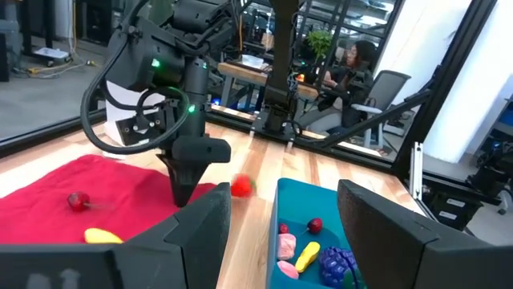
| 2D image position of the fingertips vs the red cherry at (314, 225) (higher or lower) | higher |
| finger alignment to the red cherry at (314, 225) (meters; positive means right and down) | (+0.073, +0.191) |
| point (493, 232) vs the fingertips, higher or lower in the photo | lower |
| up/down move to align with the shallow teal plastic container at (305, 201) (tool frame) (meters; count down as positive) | +0.164 |
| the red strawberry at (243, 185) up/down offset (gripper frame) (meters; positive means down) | +0.157 |
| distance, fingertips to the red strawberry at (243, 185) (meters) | 0.340 |
